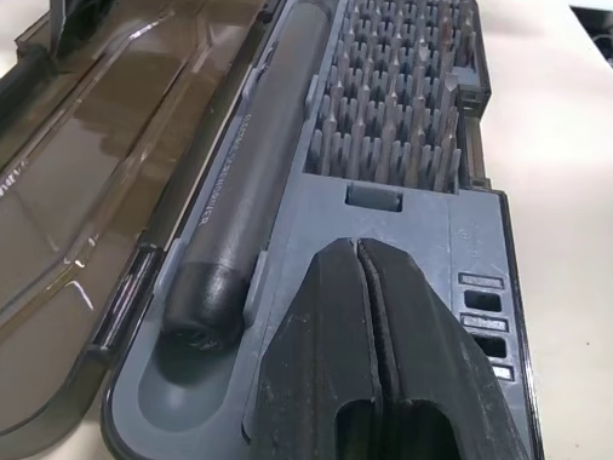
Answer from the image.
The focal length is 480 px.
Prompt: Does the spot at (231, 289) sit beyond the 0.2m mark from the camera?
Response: No.

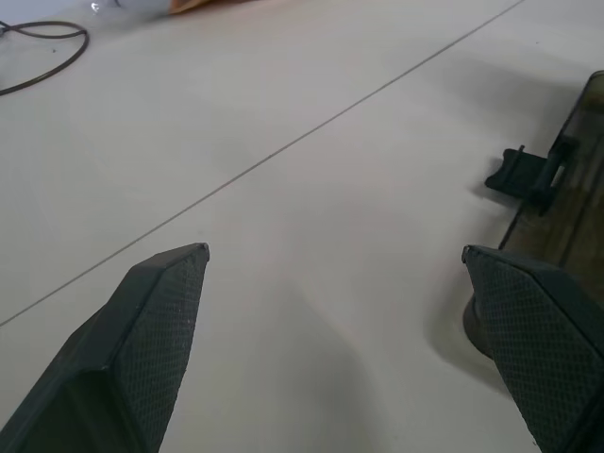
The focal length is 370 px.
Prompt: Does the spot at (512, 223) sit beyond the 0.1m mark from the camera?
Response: Yes.

